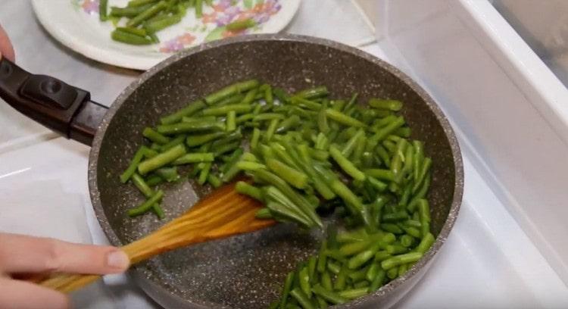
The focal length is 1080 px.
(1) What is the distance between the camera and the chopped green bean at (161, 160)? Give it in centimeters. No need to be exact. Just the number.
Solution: 81
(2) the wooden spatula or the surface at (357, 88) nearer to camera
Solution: wooden spatula
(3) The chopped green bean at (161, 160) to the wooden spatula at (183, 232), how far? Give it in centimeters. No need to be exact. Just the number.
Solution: 10
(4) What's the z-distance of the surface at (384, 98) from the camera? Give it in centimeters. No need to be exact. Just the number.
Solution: 84
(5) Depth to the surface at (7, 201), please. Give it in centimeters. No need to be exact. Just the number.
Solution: 81
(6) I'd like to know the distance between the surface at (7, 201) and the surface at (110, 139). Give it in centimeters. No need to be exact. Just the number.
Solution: 10
